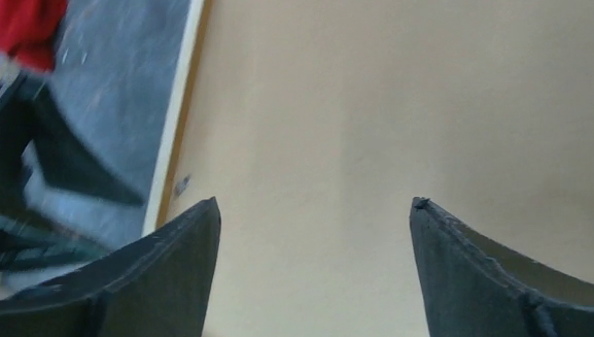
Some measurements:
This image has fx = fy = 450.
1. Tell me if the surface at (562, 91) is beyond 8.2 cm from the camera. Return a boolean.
True
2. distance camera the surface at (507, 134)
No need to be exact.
20 cm
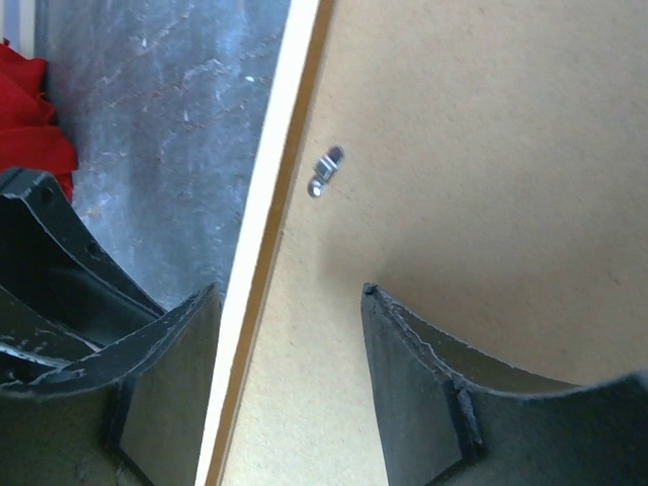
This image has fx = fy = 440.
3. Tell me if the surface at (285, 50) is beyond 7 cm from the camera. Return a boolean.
True
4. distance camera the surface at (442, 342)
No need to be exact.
9 cm
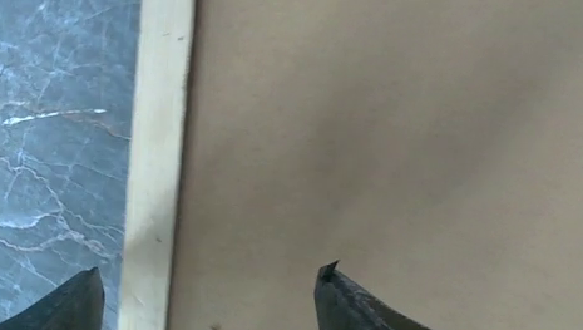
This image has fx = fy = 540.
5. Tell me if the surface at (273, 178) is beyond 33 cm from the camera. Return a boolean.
False
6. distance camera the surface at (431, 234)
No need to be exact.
19 cm
